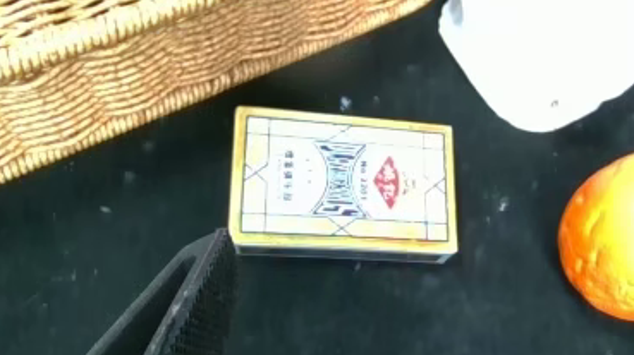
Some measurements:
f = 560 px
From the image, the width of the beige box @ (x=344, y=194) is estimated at 2.5 inches.
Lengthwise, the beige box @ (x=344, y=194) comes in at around 3.7 inches.
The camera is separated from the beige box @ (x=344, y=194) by 9.3 inches.
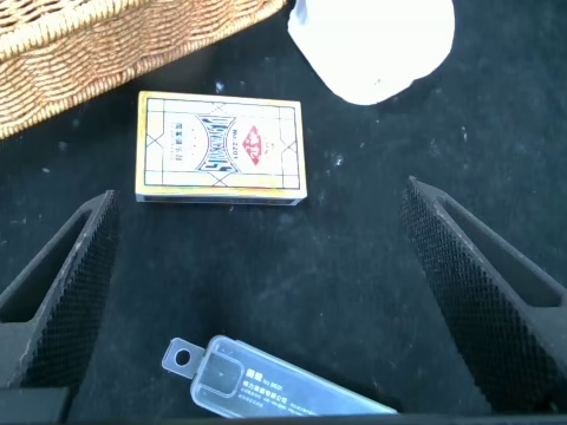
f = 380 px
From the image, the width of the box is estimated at 2.5 inches.
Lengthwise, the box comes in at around 3.7 inches.
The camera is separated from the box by 8.5 inches.
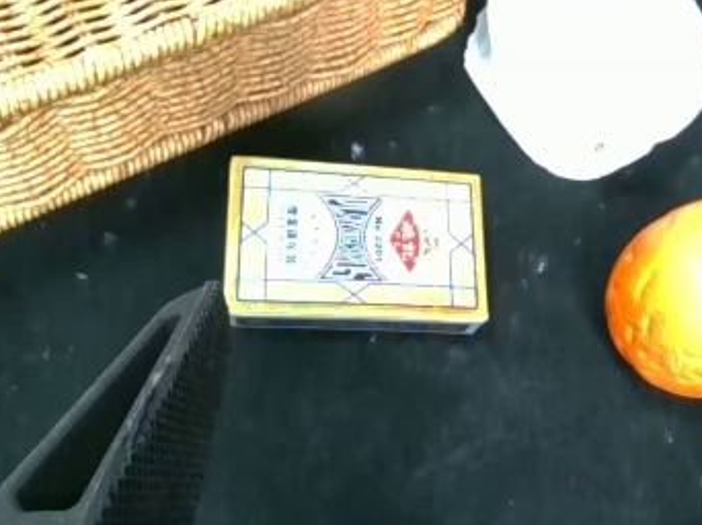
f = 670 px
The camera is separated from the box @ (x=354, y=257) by 9.6 inches.
